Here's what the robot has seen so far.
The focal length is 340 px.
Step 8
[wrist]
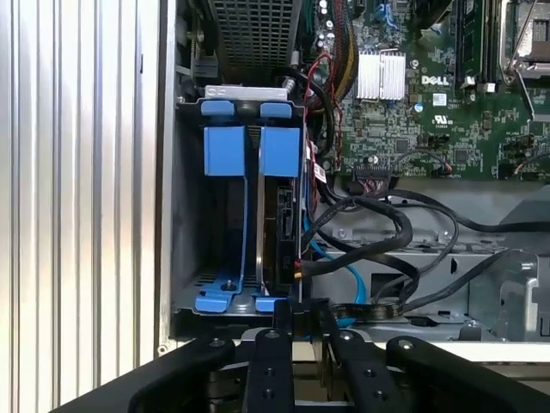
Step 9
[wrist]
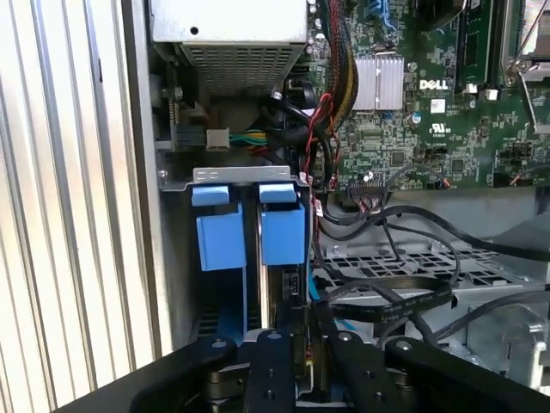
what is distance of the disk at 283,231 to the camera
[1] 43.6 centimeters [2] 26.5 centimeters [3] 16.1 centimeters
3
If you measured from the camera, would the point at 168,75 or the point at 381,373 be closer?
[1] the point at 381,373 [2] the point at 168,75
1
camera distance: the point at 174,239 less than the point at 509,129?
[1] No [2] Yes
2
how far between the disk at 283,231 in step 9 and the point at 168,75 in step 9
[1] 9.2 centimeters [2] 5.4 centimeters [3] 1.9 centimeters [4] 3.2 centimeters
1
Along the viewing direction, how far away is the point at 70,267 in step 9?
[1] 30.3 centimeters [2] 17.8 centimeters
1
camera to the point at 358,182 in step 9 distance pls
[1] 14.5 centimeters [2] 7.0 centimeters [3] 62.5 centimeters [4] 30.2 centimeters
4
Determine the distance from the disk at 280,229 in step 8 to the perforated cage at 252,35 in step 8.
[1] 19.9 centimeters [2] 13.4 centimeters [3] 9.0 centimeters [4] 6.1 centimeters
2
